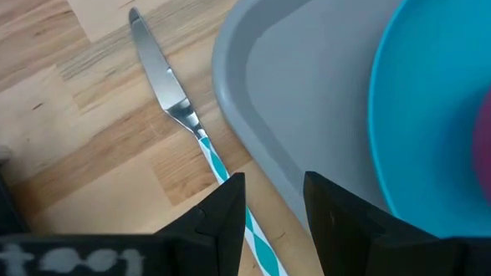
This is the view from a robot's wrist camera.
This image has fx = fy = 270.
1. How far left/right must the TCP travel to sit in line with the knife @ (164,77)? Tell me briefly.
Close to 74 millimeters left.
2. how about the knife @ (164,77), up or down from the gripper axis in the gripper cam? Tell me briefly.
Up from the camera's view.
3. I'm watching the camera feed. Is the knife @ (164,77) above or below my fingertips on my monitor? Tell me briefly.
The knife @ (164,77) appears above the fingertips in the camera image.
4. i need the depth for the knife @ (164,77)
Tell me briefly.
Roughly 193 millimeters.
